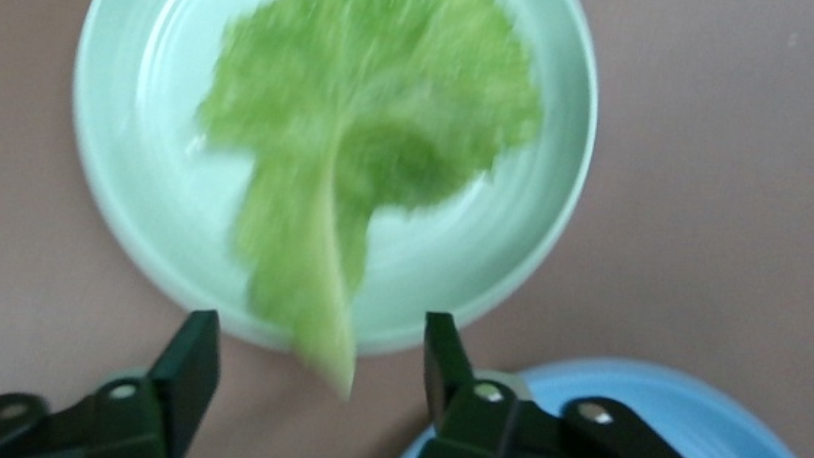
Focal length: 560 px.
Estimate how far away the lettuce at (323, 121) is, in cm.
22.6
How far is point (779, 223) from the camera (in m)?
0.252
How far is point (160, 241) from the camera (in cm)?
20.1
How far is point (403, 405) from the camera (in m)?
0.223
